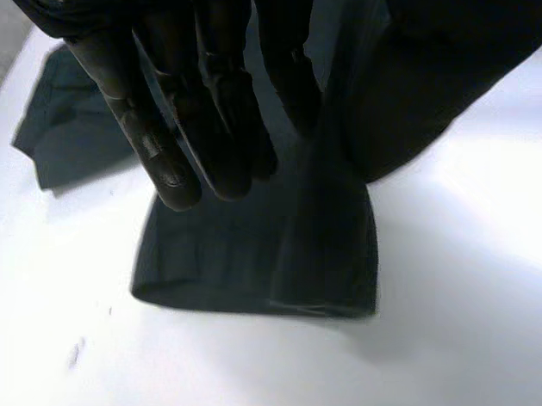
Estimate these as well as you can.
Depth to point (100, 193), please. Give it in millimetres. About 369 millimetres.
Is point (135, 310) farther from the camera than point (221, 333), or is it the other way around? Point (135, 310), by depth.
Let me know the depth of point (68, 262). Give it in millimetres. 350 millimetres.
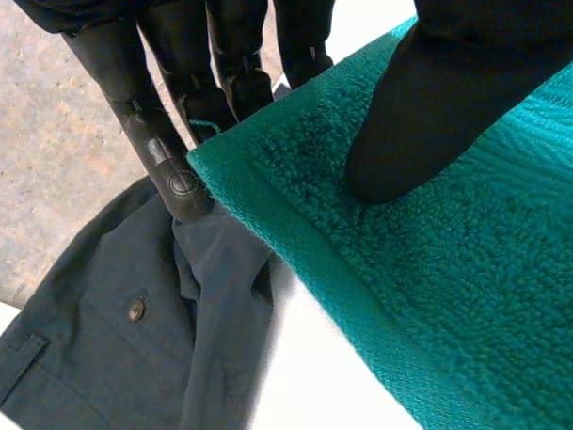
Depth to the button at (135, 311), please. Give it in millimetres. About 270 millimetres.
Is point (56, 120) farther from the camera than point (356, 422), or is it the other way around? Point (56, 120), by depth.
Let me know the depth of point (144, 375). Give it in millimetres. 259 millimetres.
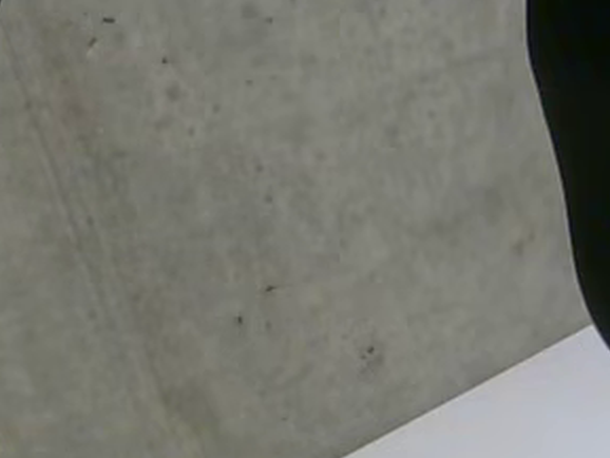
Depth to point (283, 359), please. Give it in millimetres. About 728 millimetres.
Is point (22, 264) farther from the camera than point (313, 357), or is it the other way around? Point (313, 357), by depth.
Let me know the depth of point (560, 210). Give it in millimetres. 890 millimetres.
